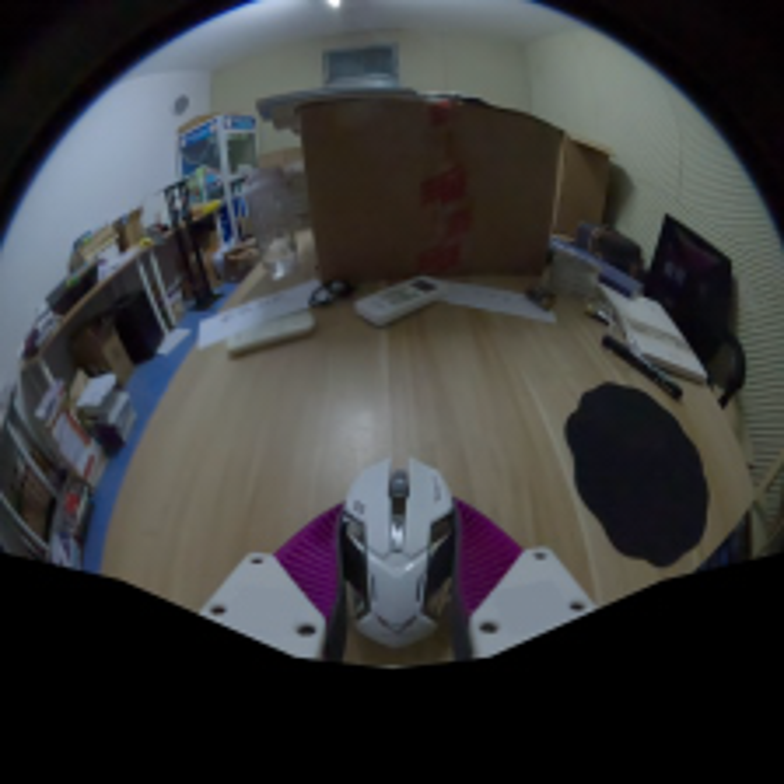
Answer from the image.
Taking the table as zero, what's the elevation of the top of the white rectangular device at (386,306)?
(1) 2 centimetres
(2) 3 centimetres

1

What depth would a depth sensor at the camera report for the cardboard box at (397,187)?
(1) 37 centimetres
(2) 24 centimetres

1

